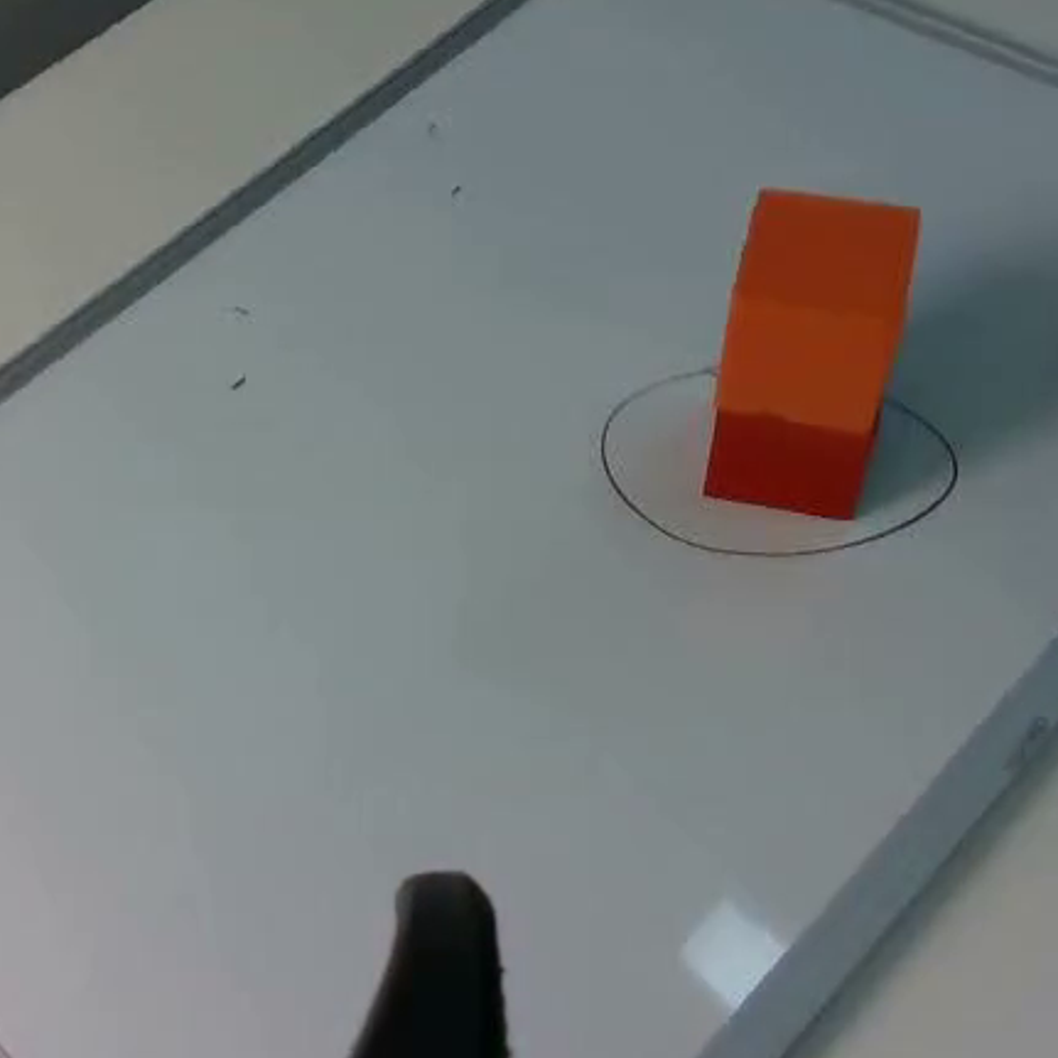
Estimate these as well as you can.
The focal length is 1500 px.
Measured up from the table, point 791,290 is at 105 millimeters.
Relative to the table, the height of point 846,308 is 103 millimeters.
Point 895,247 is 106 millimeters above the table.
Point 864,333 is 96 millimeters above the table.
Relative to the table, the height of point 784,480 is 20 millimeters.
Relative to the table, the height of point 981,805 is 0 millimeters.
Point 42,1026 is 0 millimeters above the table.
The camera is 435 millimeters above the table.
